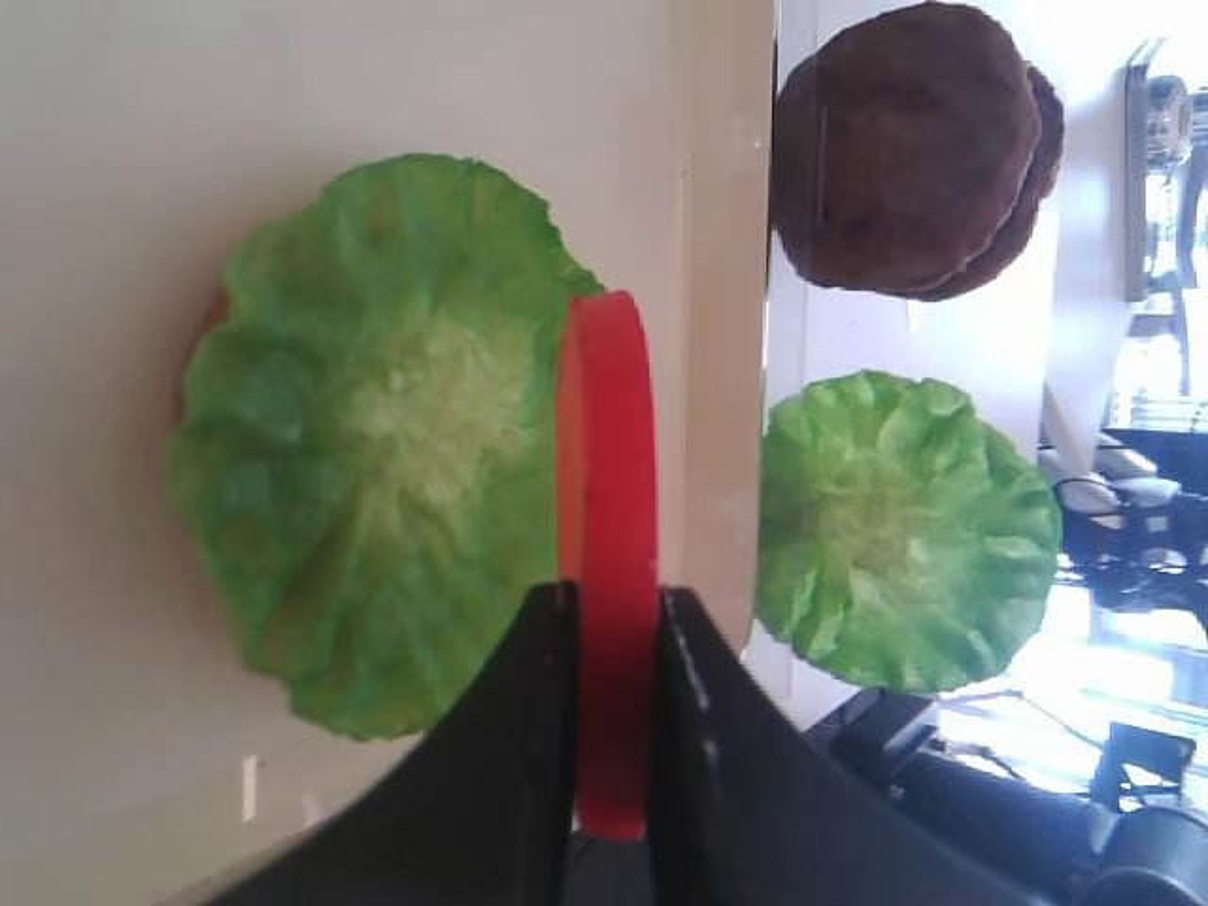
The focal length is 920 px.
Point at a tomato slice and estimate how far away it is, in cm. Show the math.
Position in the image: (606, 404)
Opposite edges: (603, 295), (613, 838)
Apparent size = √((613 - 603)² + (838 - 295)²) = 543 px
Physical size ≈ 6.4 cm
Distance from the camera = focal length · physical size / apparent size = 920 · 6.4 / 543 = 10.8 cm
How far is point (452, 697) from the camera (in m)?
0.207
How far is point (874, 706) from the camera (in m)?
0.515
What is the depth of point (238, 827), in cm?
19.5
